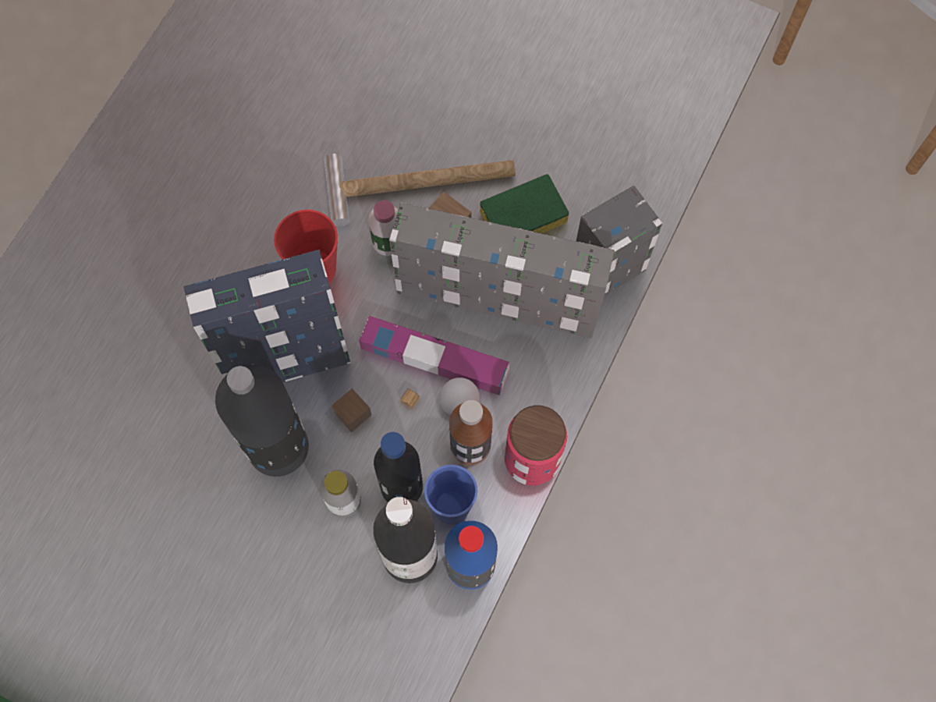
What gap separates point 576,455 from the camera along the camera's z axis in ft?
7.91

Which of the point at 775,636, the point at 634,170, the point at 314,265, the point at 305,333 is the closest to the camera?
the point at 314,265

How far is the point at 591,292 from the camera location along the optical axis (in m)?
1.62

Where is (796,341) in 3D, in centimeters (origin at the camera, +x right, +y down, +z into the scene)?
(67.5, -2.0, 249.1)

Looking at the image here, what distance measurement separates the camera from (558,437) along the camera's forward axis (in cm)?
158.0

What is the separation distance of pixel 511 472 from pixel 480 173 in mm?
466

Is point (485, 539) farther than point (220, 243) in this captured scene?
No

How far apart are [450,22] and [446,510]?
0.80 meters

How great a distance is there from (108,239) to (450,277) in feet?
1.77

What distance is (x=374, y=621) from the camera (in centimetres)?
164.4

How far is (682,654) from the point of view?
7.489 ft

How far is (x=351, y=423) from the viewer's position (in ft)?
5.57

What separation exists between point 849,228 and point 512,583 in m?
1.04

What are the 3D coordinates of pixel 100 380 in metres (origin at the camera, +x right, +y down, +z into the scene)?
(-0.532, 0.042, 1.757)

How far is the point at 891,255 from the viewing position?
8.385 feet

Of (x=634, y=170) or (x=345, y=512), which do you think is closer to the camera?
(x=345, y=512)

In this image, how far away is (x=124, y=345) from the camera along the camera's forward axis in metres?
1.77

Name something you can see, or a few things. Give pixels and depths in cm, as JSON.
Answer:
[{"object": "bottle", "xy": [470, 432], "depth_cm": 158.9}, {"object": "hammer", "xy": [401, 182], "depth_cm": 183.8}]
